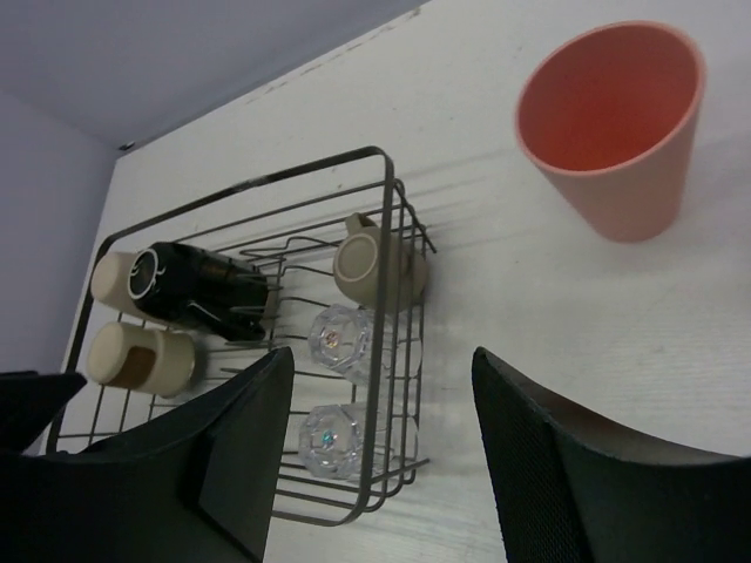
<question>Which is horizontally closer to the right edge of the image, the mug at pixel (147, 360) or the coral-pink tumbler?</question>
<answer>the coral-pink tumbler</answer>
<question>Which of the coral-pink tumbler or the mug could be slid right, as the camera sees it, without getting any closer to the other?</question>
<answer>the coral-pink tumbler</answer>
